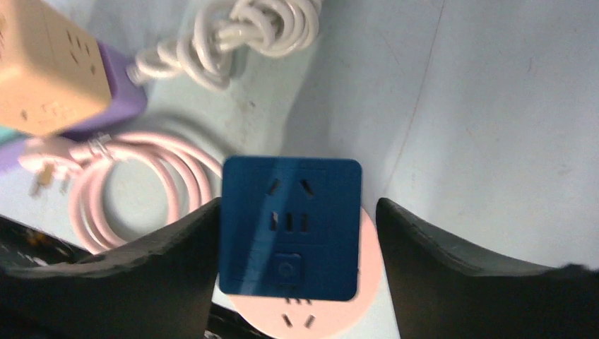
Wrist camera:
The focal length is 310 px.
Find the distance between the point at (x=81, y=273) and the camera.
around 6.3 cm

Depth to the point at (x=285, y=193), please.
around 12.4 cm

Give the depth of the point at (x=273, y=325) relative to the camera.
around 20.9 cm

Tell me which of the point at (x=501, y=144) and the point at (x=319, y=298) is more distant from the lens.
the point at (x=501, y=144)

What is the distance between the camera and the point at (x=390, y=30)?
around 21.9 cm

